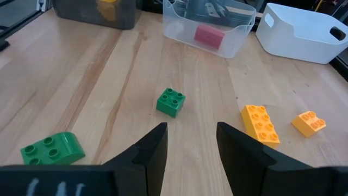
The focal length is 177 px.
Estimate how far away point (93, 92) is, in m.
0.246
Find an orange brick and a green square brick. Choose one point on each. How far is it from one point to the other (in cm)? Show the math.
Orange brick: at (261, 125), depth ≈ 23.0 cm
Green square brick: at (171, 102), depth ≈ 23.0 cm
Difference across the image ≈ 12.1 cm
Depth difference = 23.0 - 23.0 = 0.0 cm
Total distance = sqrt(difference across the image^2 + depth difference^2) = sqrt(12.1^2 + 0.0^2) = 12.1 cm
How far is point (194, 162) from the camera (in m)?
0.200
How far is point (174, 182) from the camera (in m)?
0.182
